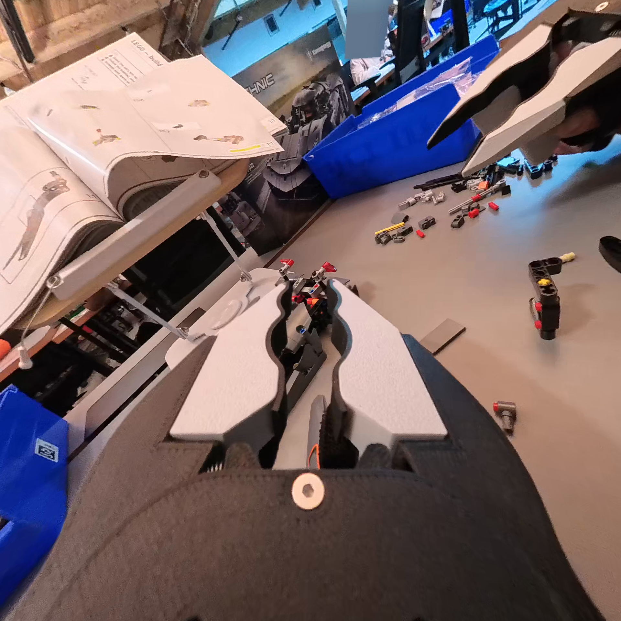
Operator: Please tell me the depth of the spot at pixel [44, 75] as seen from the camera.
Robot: Approximately 396.1 cm
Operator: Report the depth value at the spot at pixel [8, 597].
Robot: Approximately 24.2 cm
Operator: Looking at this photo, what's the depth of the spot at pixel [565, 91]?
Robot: Approximately 17.1 cm
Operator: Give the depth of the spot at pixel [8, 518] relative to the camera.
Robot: Approximately 22.5 cm
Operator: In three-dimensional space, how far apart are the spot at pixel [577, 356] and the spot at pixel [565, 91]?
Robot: Approximately 17.2 cm
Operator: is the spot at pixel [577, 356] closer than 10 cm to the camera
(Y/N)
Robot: N
